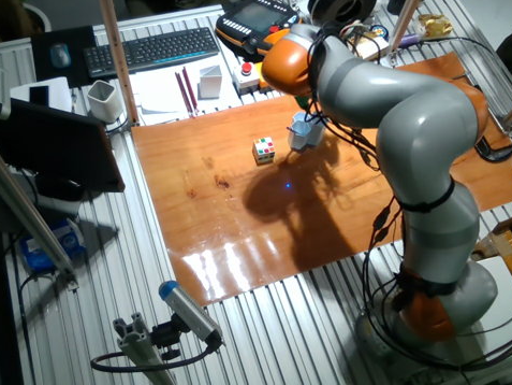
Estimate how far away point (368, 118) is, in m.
0.944
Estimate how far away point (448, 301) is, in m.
0.930
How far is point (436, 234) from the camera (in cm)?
89.2
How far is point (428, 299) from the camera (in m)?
0.934
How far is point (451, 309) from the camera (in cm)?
93.6
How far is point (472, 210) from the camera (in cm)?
88.3
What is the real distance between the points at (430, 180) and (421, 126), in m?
0.095
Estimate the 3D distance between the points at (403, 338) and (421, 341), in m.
0.044
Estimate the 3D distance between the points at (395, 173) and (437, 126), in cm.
10.2
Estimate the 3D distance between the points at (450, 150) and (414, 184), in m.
0.080
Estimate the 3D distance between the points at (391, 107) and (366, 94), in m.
0.053
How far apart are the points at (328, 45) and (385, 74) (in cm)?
16.2
